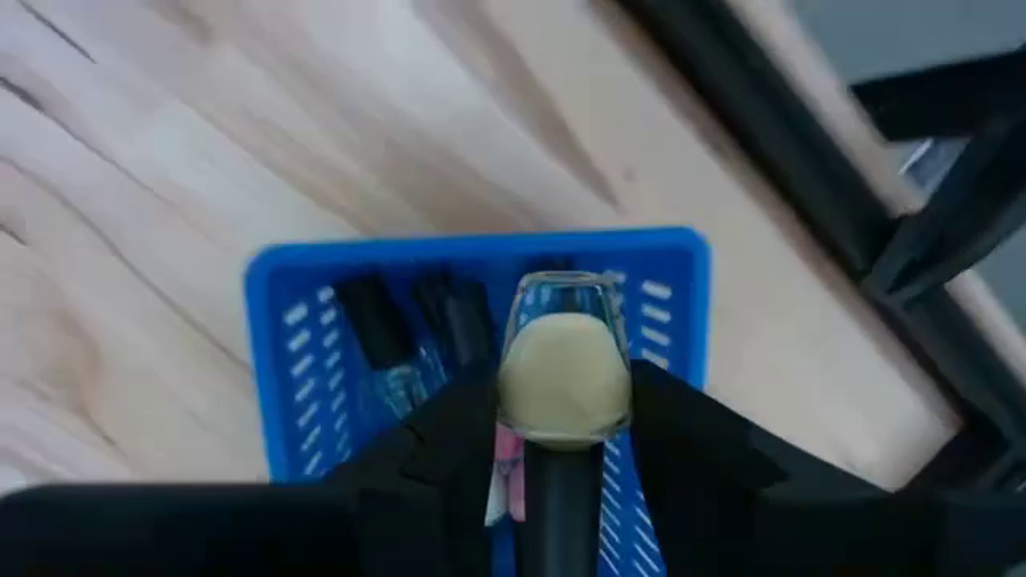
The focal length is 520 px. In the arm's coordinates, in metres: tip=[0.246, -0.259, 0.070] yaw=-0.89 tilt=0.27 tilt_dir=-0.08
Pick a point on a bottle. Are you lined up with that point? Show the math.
Bottle: pixel (560, 377)
Where the gripper would land: (562, 378)
Gap right in the image ~ -0.005 m
Gap up in the image ~ 0.005 m
Image right, in the arm's axes = (cos(yaw), sin(yaw)) = (cos(-0.89), sin(-0.89)) = (0.629, -0.777)
Image up, in the arm's axes = (-sin(yaw), cos(yaw)) = (0.777, 0.629)
Move = gap right * image right + gap up * image up = -0.005 * (0.629, -0.777) + 0.005 * (0.777, 0.629) = (0.001, 0.007) m
Target = tip + move = (0.246, -0.259) + (0.001, 0.007) = (0.247, -0.252) m
Distance to move = sqrt(0.001**2 + 0.007**2) = 0.007 m
Lined up (within 0.02 m)? 0.007 < 0.02, so yes
